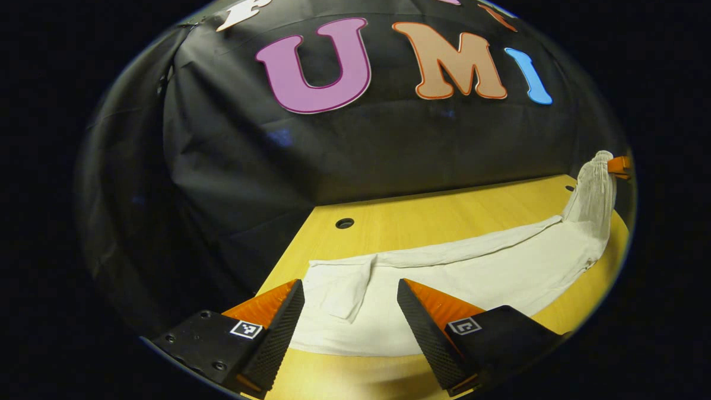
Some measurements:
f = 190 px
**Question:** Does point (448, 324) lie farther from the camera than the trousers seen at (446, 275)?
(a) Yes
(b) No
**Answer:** (b)

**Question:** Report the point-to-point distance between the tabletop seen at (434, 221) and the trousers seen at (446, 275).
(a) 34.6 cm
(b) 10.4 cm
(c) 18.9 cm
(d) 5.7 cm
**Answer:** (c)

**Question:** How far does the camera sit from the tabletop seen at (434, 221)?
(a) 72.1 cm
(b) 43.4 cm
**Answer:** (b)

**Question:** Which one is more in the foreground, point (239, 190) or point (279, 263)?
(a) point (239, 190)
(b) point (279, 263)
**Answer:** (b)

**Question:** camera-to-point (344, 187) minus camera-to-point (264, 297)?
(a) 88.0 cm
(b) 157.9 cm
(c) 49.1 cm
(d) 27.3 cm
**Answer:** (c)

